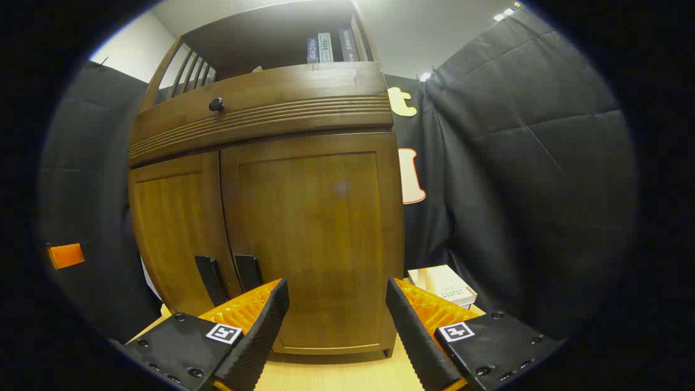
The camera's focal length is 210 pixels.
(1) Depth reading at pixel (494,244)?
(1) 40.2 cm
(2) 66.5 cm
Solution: (2)
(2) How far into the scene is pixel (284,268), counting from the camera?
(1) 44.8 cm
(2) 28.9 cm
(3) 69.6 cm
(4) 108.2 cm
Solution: (2)
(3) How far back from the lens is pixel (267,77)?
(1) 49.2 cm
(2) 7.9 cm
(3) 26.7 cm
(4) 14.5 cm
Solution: (3)
